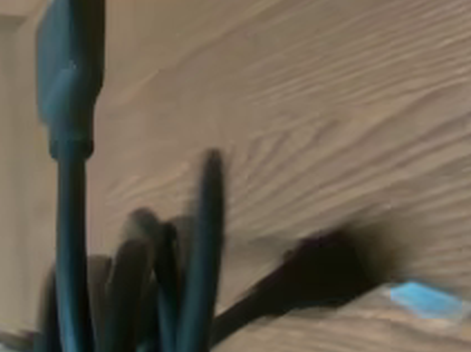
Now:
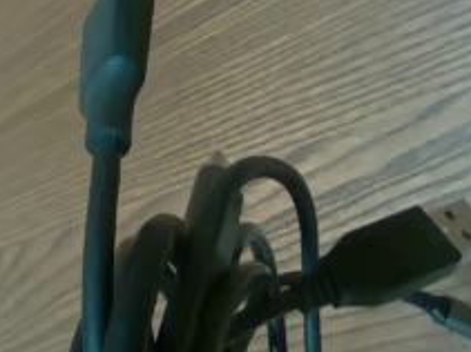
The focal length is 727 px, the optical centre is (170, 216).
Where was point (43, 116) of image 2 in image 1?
[312, 3]
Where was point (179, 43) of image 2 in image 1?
out of view
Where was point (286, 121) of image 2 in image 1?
out of view
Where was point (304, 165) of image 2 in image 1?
out of view
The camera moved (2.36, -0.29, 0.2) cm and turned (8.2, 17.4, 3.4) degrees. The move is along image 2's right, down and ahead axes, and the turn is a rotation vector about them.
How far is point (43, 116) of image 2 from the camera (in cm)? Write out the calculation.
Match in image 1: (312, 3)
Lens distortion: small
Corrected for the turn = (312, 3) rotated by (-8.2, -17.4, -3.4) degrees = (79, 113)
Shift in x = 79 - 43 = 36 px
Pixels from centre = 79 - 170 = -91 px
Depth = (focal length · move right - pixels from centre · move ahead) / shift = (727 · 2.36 - (-91) · 0.2) / 36 = (1715.72 - (-18.2)) / 36 = 1733.92 / 36 = 48.2 cm
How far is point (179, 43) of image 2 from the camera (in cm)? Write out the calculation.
Match in image 1: out of view, so can't triangulate
Depth by eye ≈ 40.2 cm
